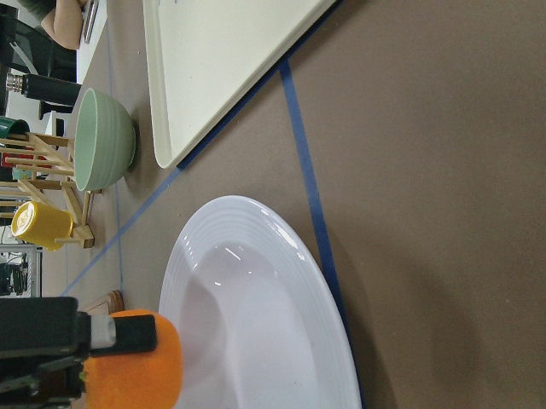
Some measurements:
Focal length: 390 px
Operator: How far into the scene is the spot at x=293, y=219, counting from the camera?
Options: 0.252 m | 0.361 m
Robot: 0.252 m
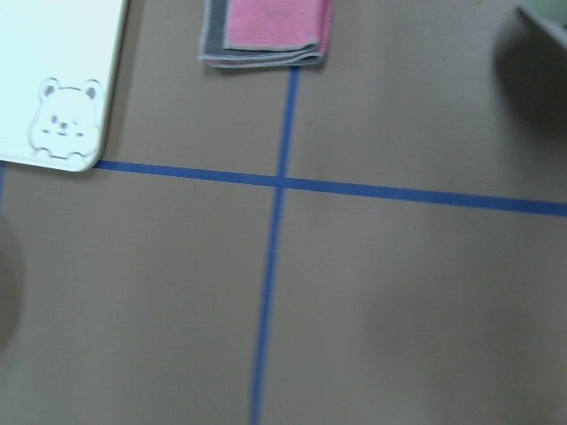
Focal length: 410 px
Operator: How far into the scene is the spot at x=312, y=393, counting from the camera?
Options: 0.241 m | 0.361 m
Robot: 0.361 m
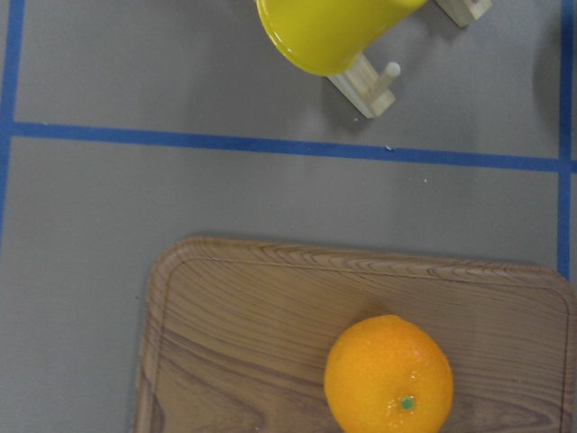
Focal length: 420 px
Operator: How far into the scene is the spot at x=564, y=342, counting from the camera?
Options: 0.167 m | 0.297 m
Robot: 0.297 m
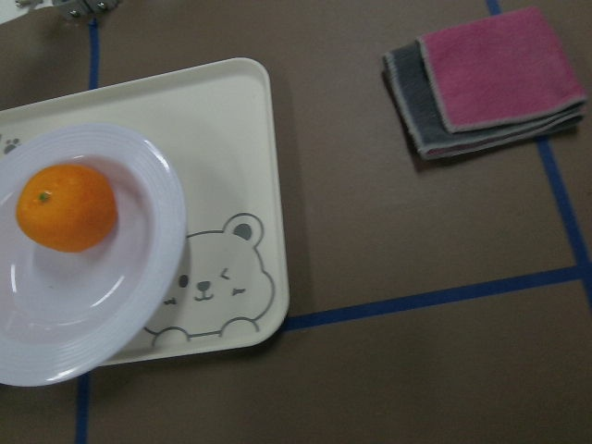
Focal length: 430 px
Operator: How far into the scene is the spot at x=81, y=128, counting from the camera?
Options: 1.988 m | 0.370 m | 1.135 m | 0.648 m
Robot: 0.370 m
